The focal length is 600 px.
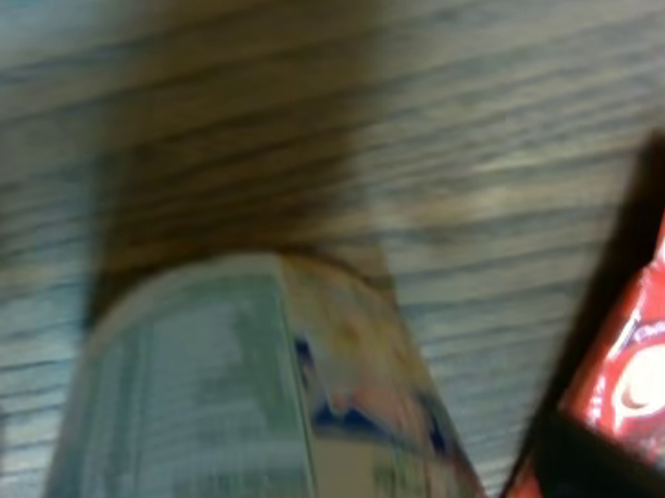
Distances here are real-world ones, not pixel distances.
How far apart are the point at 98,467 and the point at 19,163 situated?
0.050m

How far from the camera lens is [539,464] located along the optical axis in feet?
0.312

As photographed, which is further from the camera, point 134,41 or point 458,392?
point 458,392

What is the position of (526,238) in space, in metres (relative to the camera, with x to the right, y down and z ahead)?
(0.037, -0.002, 0.120)

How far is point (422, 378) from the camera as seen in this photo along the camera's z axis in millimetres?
99

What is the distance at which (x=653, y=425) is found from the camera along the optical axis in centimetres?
15.0

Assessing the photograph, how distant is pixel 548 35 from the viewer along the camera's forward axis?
100mm

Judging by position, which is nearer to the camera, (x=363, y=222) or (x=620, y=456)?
(x=620, y=456)

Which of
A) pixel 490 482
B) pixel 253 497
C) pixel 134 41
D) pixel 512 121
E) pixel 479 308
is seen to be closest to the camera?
pixel 253 497

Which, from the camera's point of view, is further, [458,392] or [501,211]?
[458,392]

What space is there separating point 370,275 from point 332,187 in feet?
0.069

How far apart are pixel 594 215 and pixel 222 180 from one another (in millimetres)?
72

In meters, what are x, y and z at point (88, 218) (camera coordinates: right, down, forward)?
(-0.043, -0.005, 0.100)

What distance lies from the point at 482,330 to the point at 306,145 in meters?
0.058

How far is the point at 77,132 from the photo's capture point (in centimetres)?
9.2

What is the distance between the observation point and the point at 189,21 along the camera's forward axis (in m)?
0.086

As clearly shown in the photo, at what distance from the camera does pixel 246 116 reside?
0.315ft

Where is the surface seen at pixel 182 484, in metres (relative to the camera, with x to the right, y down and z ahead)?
(-0.017, 0.027, 0.068)

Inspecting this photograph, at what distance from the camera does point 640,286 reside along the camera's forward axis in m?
0.125

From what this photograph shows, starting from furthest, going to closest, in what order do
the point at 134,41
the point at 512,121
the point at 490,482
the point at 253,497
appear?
the point at 490,482, the point at 512,121, the point at 134,41, the point at 253,497

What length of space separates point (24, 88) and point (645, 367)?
13.6 cm

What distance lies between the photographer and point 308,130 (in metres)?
0.100

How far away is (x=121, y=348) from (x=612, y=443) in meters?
0.072
